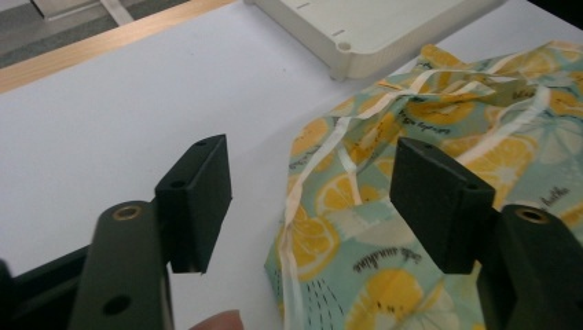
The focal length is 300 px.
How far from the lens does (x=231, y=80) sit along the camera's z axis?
0.30 m

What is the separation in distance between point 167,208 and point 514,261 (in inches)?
3.14

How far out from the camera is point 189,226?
0.08 metres

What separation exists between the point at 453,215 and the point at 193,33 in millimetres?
341

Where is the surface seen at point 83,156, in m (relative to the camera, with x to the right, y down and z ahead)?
(-0.176, -0.008, 0.250)

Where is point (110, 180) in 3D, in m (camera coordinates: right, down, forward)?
(-0.147, 0.013, 0.241)

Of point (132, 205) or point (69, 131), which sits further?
point (69, 131)

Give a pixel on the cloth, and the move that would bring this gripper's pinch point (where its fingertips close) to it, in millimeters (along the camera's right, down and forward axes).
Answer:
[384, 261], offset (32, 43, 12)

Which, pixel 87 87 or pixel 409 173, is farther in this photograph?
pixel 87 87

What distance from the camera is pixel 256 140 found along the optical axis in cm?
27.0

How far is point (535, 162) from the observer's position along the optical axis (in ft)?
0.52

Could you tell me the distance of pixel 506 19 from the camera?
1.262 feet

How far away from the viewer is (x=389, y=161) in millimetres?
229

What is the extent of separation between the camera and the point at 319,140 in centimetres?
17.7

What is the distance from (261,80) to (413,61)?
16.8cm

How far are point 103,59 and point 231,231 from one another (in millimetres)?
233

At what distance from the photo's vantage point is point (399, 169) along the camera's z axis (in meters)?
0.11

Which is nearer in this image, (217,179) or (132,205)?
(132,205)
